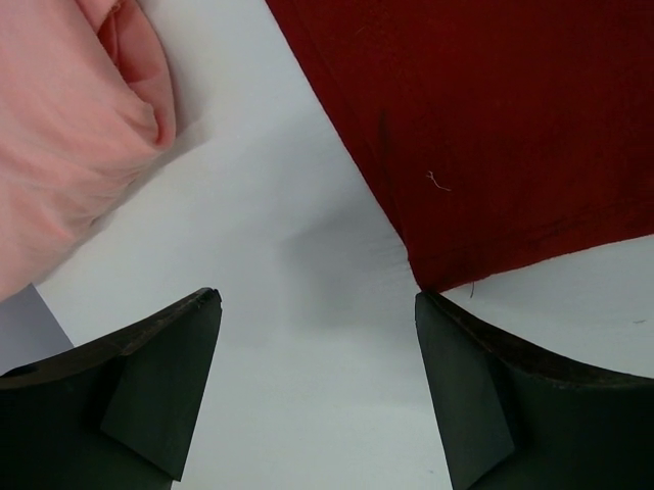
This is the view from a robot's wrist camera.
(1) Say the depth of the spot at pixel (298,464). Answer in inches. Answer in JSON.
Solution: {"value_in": 9.8}
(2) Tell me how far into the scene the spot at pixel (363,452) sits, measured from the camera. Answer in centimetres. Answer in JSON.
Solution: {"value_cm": 21.7}
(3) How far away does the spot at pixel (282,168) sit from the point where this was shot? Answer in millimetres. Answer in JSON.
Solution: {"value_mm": 165}
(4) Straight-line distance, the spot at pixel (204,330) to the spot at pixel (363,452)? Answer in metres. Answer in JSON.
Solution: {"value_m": 0.133}
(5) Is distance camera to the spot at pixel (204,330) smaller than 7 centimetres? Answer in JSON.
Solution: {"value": false}
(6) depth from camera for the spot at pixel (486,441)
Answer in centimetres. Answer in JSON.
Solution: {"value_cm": 8.0}
